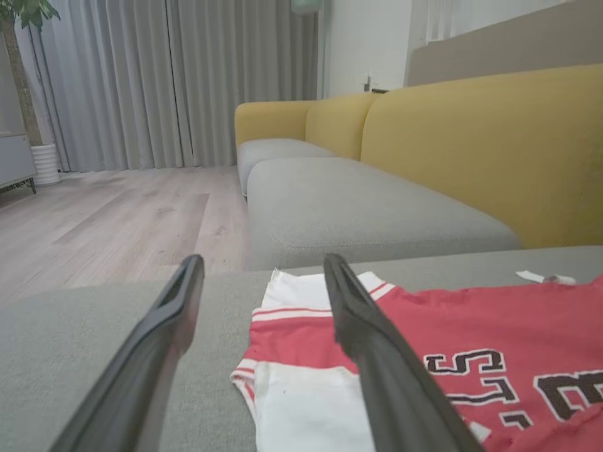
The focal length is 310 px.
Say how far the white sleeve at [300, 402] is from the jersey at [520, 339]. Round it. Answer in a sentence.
They're about 20 cm apart.
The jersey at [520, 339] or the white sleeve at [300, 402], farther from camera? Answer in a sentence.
The more distant is the jersey.
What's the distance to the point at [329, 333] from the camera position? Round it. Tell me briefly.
Roughly 28 cm from the viewpoint.
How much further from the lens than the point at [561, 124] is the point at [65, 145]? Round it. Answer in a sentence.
The point at [65, 145] is farther by 240 cm.
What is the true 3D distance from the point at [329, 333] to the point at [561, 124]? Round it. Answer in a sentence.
The distance is about 73 cm.
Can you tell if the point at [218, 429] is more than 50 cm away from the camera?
no
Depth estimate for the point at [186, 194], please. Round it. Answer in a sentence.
It's about 228 cm away.
